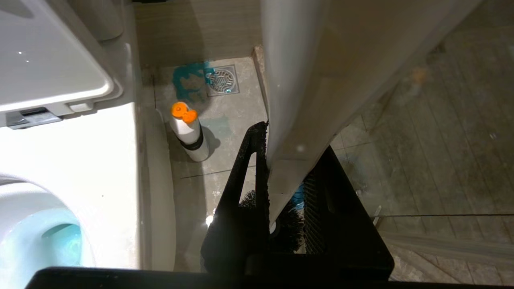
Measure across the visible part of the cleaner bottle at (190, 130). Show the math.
Physical span ≈ 5.7 cm
Endpoints: (176, 136), (201, 127)
Span in the image = √((201 − 176)² + (136 − 127)²) = 27 px
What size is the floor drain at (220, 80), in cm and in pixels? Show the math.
Physical span ≈ 9.3 cm
Endpoints: (207, 82), (236, 78)
Span in the image = √((236 − 207)² + (82 − 78)²) = 29 px
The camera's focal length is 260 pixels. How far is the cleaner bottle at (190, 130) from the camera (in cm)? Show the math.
Depth = focal length × physical span / span in the image = 260 × 5.7 / 27 = 54.9 cm
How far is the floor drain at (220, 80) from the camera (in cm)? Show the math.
Depth = focal length × physical span / span in the image = 260 × 9.3 / 29 = 83.4 cm
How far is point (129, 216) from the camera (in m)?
0.311
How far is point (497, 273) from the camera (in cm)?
70.4
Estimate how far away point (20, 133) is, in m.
0.316
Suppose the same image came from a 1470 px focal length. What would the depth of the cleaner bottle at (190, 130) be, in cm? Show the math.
Depth = focal length × physical span / span in the image = 1470 × 5.7 / 27 = 310.3 cm
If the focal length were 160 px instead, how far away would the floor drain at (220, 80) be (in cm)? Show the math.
Depth = focal length × physical span / span in the image = 160 × 9.3 / 29 = 51.3 cm
